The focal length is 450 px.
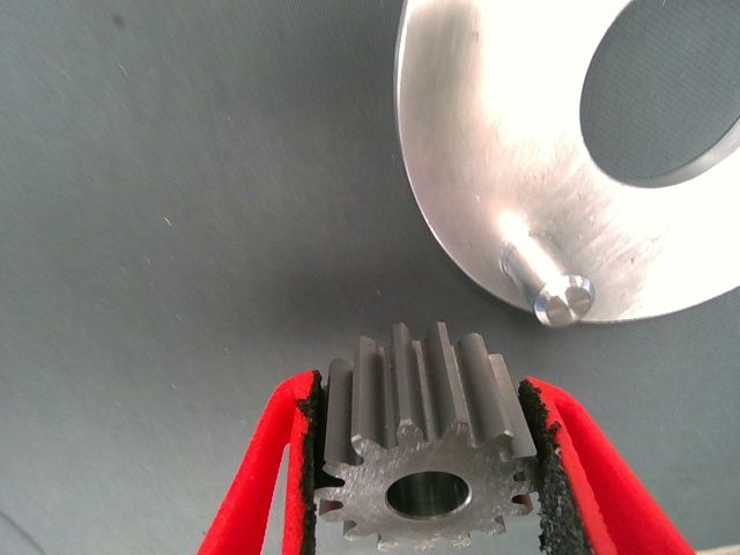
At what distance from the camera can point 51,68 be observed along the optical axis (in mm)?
99

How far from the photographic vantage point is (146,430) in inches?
6.21

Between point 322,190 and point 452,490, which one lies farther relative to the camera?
point 322,190

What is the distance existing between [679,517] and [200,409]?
225 mm

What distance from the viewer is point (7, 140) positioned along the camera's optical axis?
0.106 meters

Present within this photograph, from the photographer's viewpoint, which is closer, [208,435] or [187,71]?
[187,71]

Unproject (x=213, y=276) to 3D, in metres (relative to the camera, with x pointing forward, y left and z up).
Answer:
(0.129, 0.047, 0.002)

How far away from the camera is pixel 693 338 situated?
155mm

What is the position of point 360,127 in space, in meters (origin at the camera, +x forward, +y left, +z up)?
(0.111, 0.004, 0.038)

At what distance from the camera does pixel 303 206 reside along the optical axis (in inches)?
4.75

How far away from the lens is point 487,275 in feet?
0.425

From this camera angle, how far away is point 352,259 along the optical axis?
0.130 metres

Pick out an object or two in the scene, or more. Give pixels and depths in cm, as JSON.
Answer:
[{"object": "silver plate", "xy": [485, 172], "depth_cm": 11.3}, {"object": "planetary gear", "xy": [422, 444], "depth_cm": 7.5}, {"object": "bare carrier pin", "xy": [553, 289], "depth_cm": 10.4}]

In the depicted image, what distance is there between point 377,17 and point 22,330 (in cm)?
13.4

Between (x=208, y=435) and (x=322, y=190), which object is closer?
(x=322, y=190)

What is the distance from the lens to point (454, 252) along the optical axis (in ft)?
0.408

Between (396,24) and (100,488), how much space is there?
7.51 inches

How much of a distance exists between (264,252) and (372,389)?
6.1 cm
